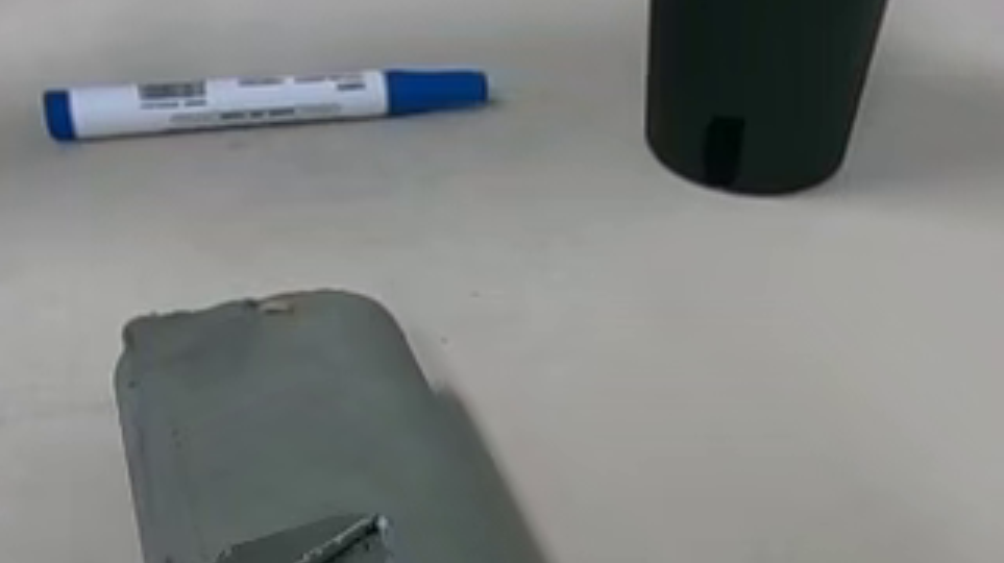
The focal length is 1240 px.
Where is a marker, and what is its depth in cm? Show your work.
Location: (358, 95)
Opposite edges: (45, 116), (485, 87)
Apparent size = √((485 − 45)² + (116 − 87)²) = 441 px
True size ≈ 12.4 cm
Distance = focal length × true size ÷ apparent size = 1240 × 12.4 ÷ 441 = 34.9 cm
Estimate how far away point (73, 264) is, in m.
0.296
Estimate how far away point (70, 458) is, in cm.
24.5
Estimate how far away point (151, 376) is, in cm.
22.0
